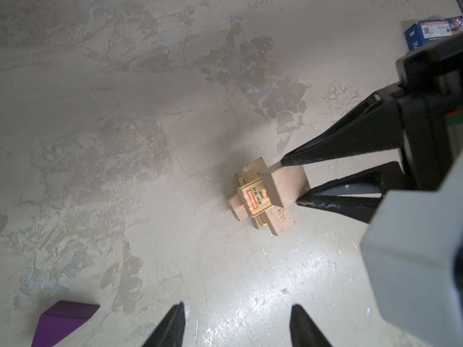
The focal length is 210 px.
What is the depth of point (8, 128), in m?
0.228
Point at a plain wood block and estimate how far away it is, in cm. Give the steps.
Location: (285, 179)
Opposite edges: (278, 162), (293, 202)
Size in pixels = sqrt((293 - 278)**2 + (202 - 162)**2) = 43 px
Real size ~ 3.2 cm
Distance from the camera = focal length * real size / size in pixels = 210 * 3.2 / 43 = 15.6 cm
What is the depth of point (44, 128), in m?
0.237
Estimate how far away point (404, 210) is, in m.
0.061
